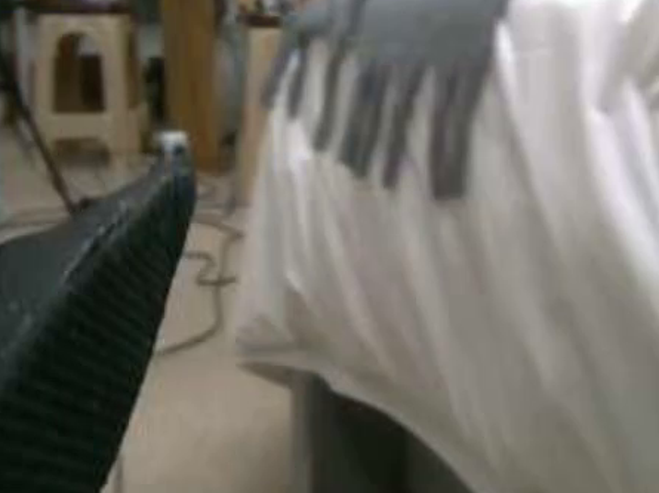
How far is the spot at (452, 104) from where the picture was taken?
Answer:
540mm
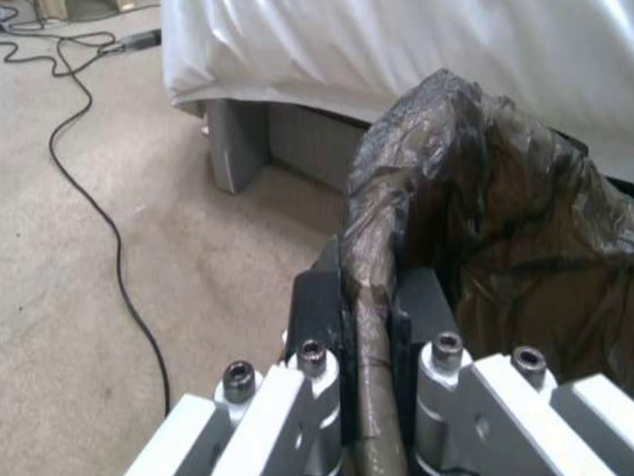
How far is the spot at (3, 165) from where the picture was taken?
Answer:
895mm
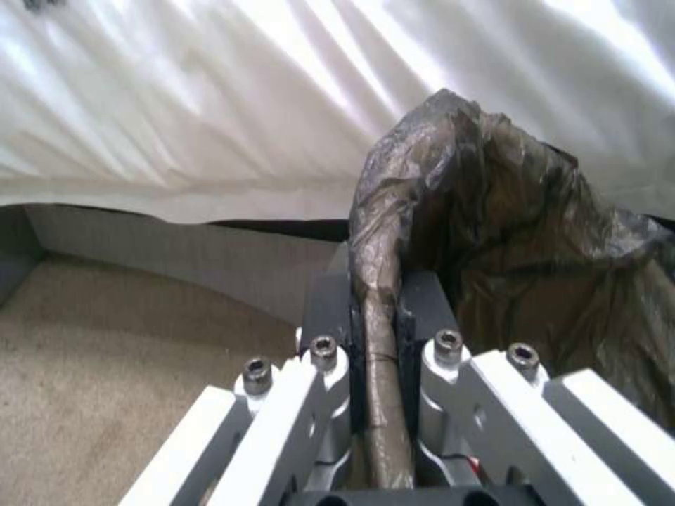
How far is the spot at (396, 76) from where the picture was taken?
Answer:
295mm
